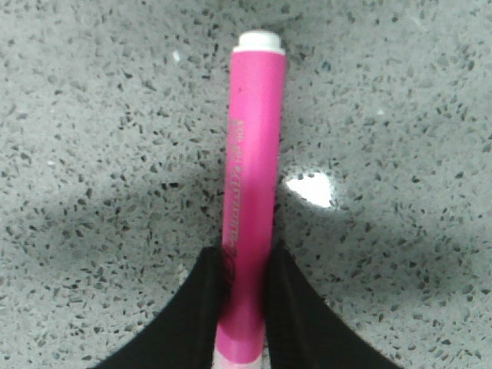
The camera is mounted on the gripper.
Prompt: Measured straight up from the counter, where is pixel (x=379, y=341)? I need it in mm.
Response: 0

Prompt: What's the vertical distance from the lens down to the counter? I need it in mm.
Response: 113

